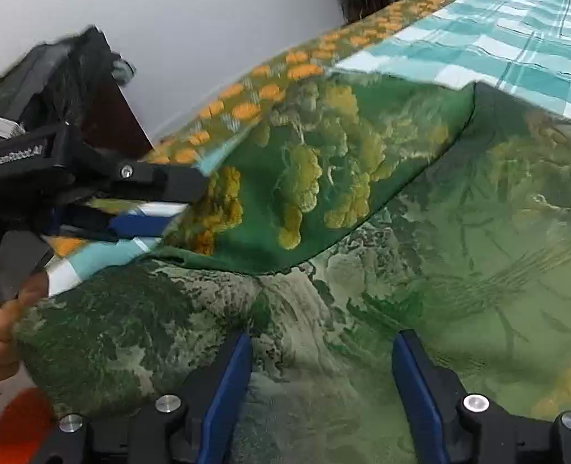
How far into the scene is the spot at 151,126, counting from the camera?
About 1.609 m from the camera.
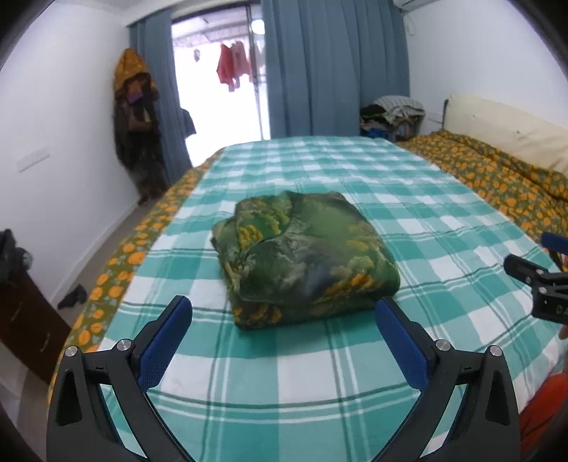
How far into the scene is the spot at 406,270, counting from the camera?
About 0.353 m from the camera.
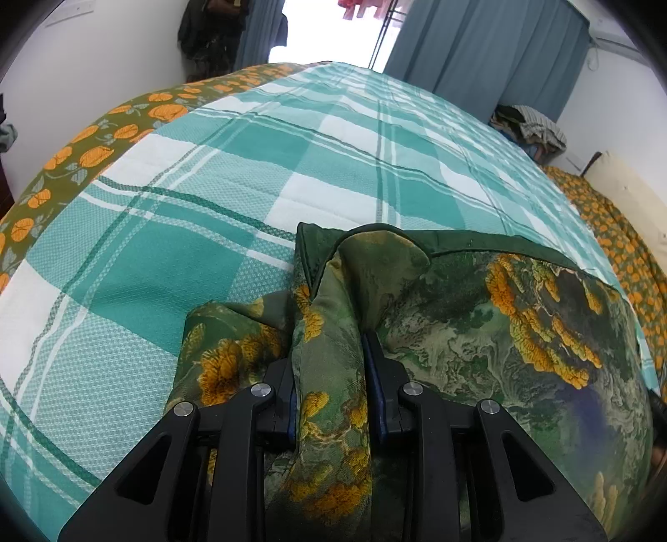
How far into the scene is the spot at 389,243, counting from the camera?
About 0.110 m from the camera.
